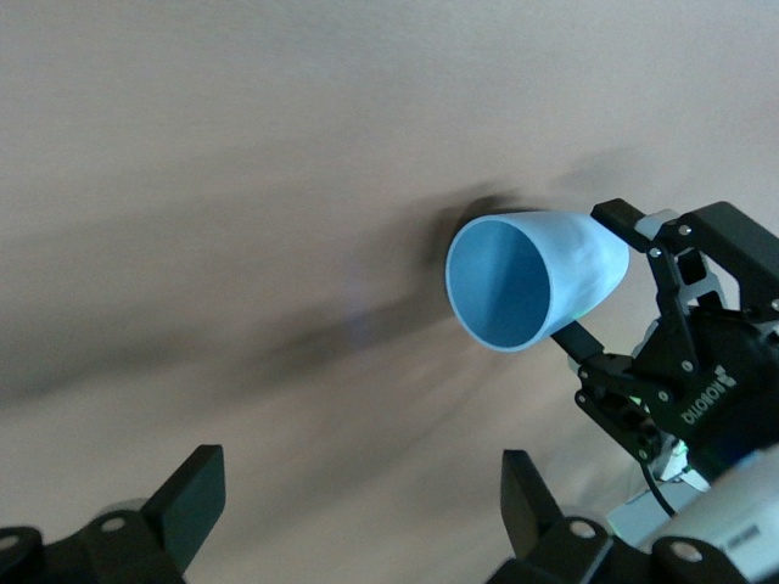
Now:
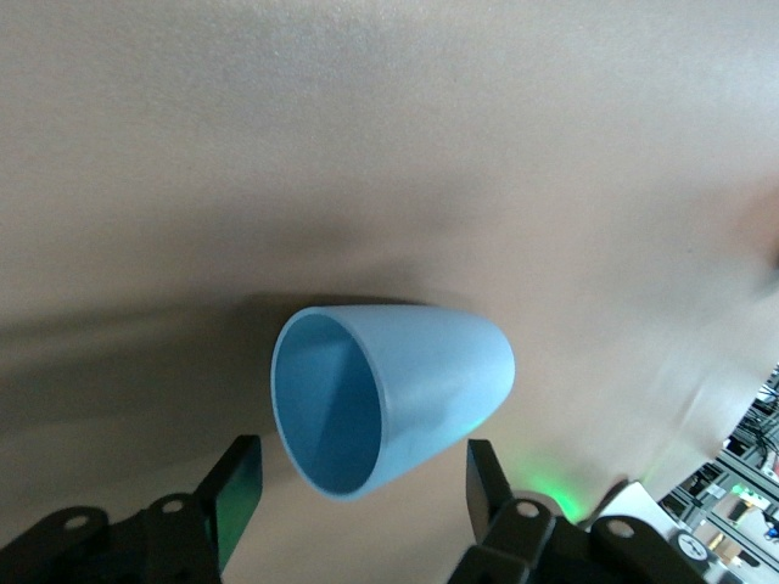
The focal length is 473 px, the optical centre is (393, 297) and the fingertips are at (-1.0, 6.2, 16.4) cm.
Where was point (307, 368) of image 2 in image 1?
[477, 260]
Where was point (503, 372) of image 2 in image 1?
[623, 260]
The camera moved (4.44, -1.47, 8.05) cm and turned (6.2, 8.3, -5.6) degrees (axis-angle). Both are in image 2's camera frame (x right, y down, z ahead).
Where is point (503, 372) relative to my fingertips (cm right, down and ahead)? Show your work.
In image 1: (623, 260)
Lens distortion: small
With the camera's turn undone = (623, 260) rotated by (-6.2, -8.3, 5.6) degrees = (543, 330)
Parallax in y = 330 − 372 = -42 px
Pixels from centre = 330 − 297 = 33 px
Depth = (focal length × move down − pixels from centre × move ahead) / parallax = (473 × (-1.47) − 33 × 8.05) / (-42) = (-695.31 − 265.65) / (-42) = -960.96 / (-42) = 22.9 cm
Right of the camera = (x − centre x) × depth / focal length = (503 − 393) × 22.9 / 473 = 5.3 cm
Down from the camera = (y − centre y) × depth / focal length = (372 − 297) × 22.9 / 473 = 3.6 cm
Offset = (right, down, depth) − fingertips = (5.3, 3.6, 22.9) − (-1.0, 6.2, 16.4) = (6.3, -2.6, 6.5) cm
If I closed now, would that point be between the fingertips? no
